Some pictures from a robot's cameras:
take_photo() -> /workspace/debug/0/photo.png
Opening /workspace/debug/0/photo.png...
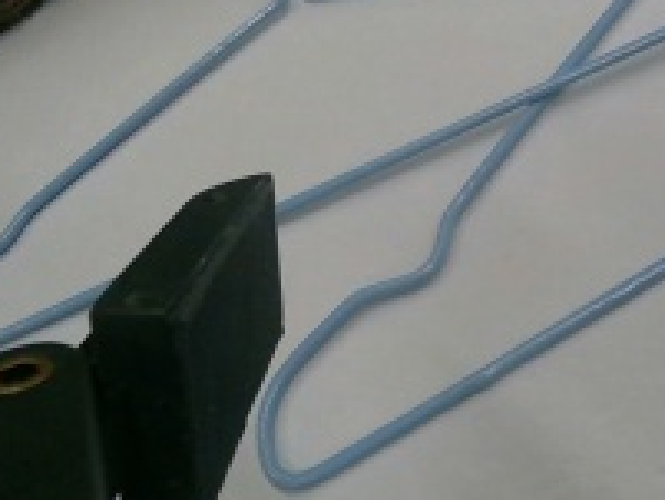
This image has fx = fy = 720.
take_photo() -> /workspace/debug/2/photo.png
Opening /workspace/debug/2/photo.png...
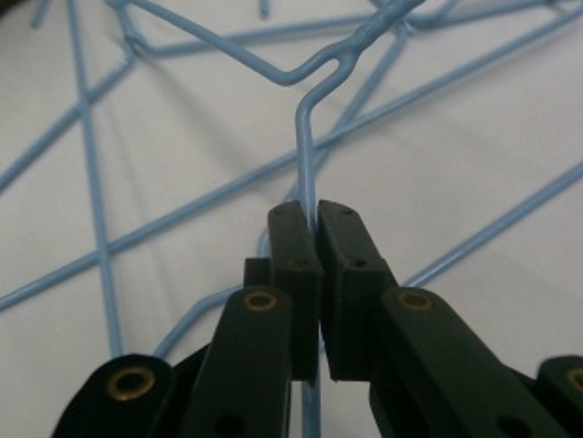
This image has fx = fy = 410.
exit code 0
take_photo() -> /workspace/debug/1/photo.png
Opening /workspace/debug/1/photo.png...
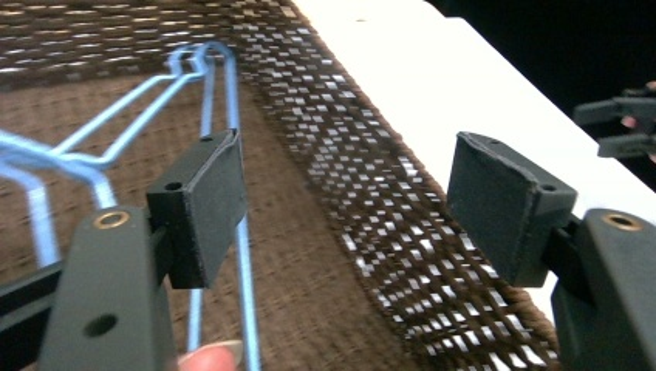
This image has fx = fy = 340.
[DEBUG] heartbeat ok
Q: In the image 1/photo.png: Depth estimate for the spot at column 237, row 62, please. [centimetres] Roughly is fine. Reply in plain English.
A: It's about 35 cm away.
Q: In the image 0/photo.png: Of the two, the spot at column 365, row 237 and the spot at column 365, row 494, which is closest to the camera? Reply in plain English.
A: That's the spot at column 365, row 494.
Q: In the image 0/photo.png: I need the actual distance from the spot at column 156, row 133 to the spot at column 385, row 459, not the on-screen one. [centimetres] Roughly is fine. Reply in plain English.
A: They're about 15 cm apart.
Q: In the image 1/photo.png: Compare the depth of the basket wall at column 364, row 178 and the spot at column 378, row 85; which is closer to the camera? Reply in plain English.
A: The basket wall at column 364, row 178, I think.
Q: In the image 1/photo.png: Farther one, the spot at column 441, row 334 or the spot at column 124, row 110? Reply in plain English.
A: The spot at column 124, row 110, it's more distant.
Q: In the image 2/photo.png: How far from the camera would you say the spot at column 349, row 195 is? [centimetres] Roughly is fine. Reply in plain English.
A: Around 18 cm.
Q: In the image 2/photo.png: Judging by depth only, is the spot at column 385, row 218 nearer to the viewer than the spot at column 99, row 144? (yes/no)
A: yes
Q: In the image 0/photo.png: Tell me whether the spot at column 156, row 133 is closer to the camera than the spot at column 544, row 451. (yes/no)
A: no
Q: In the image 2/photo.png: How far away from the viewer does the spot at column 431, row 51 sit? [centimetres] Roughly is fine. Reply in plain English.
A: Its depth is about 21 cm.
